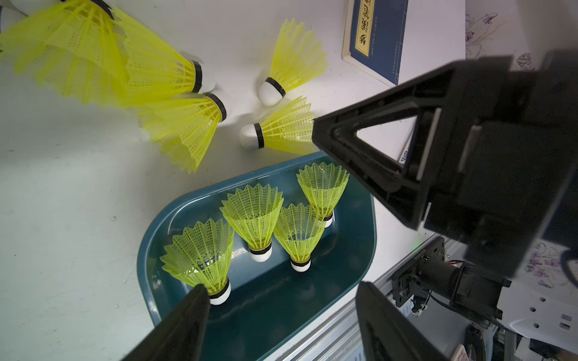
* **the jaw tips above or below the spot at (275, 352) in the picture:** above
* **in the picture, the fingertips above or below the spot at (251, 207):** below
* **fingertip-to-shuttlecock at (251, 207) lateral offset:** 1.3 inches to the left
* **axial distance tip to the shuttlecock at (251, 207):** 4.0 inches
